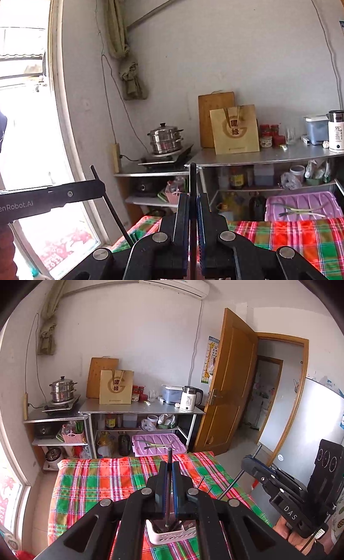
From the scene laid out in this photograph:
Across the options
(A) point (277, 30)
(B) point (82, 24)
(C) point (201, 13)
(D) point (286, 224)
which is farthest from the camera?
(C) point (201, 13)

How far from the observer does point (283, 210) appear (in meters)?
1.051

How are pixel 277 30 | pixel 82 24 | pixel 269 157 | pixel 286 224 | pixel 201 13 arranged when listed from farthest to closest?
pixel 201 13 > pixel 82 24 > pixel 277 30 > pixel 269 157 > pixel 286 224

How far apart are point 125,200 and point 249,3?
78.71 inches

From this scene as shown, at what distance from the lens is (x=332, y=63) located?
0.995m

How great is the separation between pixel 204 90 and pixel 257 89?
44.3 centimetres

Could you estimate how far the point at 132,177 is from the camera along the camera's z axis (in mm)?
1647

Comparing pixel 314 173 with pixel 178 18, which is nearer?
pixel 314 173

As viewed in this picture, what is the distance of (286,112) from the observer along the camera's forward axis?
1272 mm

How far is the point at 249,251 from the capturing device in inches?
2.47

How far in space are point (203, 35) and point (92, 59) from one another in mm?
947

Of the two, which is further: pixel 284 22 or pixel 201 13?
pixel 201 13

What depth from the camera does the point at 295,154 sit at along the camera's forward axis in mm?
973

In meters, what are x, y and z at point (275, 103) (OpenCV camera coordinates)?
(0.791, -0.294, 1.305)

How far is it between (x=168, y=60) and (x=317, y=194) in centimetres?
167.4

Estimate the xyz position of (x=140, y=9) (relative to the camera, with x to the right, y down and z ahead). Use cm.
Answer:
(-36.0, -135.2, 161.6)

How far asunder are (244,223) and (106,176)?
1.188 metres

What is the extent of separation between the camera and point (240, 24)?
128.3cm

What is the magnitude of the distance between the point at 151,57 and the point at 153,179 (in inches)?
44.09

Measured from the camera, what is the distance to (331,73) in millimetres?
1022

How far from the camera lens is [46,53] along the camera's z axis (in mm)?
1174

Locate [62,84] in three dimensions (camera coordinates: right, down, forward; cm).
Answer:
(-81.6, -41.7, 119.4)

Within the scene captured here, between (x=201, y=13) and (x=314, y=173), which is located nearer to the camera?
(x=314, y=173)
